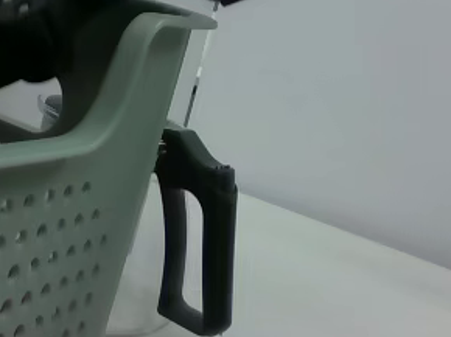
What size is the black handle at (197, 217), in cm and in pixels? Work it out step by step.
Actual size ≈ 10.6 cm
Endpoints: (195, 132), (200, 333)
Size in the image = sqrt((200 - 195)^2 + (333 - 132)^2) = 201 px
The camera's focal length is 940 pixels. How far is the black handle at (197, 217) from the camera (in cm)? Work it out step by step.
Depth = focal length * actual size / size in the image = 940 * 10.6 / 201 = 49.6 cm
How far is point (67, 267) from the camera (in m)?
0.280
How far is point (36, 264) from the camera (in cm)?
26.4
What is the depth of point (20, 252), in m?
0.253
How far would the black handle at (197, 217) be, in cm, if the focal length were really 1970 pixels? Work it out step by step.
Depth = focal length * actual size / size in the image = 1970 * 10.6 / 201 = 103.9 cm
